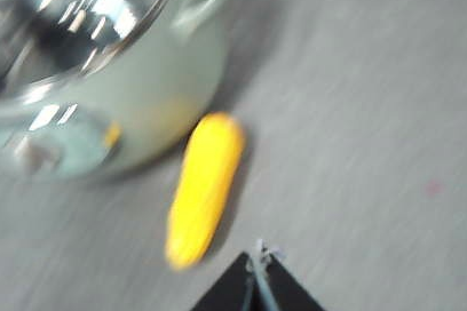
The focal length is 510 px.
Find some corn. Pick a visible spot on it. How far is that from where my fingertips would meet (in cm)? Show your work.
Where the fingertips would meet: pixel (260, 263), depth ≈ 13.4 cm
Corn: pixel (214, 148), depth ≈ 42.5 cm
Ahead = object depth - fingertip depth = 42.5 - 13.4 = 29.1 cm
Right of the fingertips ≈ -3.8 cm
Down from the fingertips ≈ -3.9 cm
Straight-line distance = √(ahead² + right² + down²) = √(29.1² + (-3.8)² + (-3.9)²) = 29.6 cm
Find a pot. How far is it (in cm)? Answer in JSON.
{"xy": [74, 45], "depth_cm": 50.2}
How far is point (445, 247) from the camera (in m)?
0.37
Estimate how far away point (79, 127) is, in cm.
38.8
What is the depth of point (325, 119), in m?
0.46
